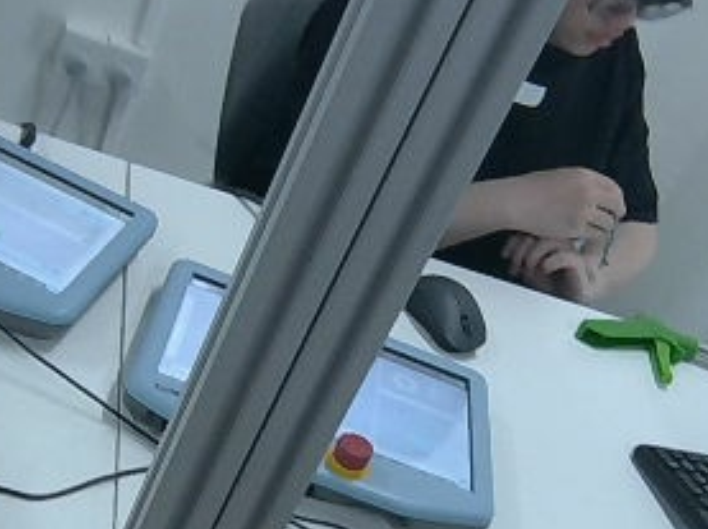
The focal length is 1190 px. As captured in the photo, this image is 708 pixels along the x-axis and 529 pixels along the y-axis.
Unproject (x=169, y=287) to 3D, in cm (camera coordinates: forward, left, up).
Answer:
(100.2, 15.5, -2.0)

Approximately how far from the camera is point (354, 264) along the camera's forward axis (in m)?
0.454

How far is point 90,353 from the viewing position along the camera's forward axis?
0.929 metres

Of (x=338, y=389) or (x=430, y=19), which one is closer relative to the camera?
(x=430, y=19)

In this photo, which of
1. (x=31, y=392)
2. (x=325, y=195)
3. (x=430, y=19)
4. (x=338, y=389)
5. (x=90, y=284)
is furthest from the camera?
(x=90, y=284)

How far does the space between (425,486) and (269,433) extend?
439 millimetres

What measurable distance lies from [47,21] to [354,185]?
6.944ft

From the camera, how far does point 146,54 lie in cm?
248.3

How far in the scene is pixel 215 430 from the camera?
19.12 inches

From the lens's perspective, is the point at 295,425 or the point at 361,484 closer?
the point at 295,425

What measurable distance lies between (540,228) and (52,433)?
716 millimetres

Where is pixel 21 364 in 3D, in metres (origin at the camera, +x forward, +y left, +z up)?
(0.886, 0.250, -0.075)

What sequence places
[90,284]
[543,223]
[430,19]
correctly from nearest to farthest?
[430,19] → [90,284] → [543,223]

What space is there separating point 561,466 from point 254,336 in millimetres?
678

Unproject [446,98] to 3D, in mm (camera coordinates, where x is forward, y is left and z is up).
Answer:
(425, -32, 58)

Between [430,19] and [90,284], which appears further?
[90,284]

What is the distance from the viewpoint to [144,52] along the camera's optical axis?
8.129 ft

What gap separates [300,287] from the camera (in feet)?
1.497

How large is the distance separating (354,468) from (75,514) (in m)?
0.211

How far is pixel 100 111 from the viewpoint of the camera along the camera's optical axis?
253.6 centimetres

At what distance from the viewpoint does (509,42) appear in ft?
1.367

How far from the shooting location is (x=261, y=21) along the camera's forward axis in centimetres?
149.2

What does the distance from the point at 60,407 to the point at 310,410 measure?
0.426 meters
